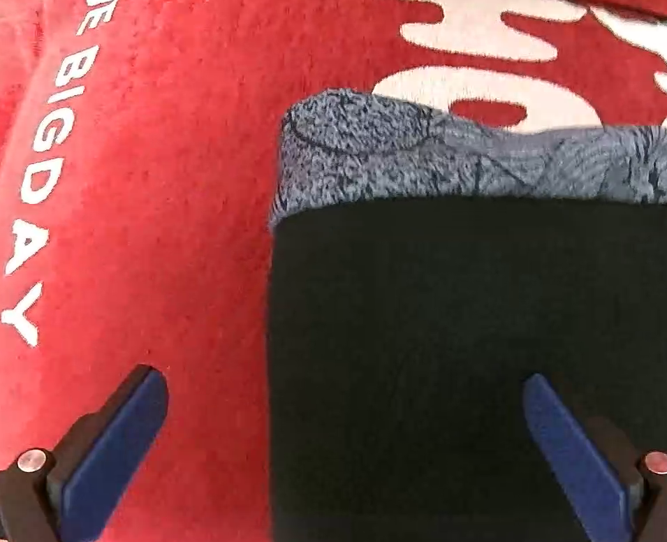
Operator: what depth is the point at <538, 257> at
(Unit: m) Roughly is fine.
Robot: 0.13 m
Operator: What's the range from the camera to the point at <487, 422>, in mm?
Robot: 118 mm
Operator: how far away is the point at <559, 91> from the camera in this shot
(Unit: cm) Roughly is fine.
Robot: 22 cm
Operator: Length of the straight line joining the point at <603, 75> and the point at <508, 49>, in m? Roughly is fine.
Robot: 0.07 m
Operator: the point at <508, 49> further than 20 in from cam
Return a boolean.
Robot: false
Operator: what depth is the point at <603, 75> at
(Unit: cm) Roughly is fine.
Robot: 22 cm
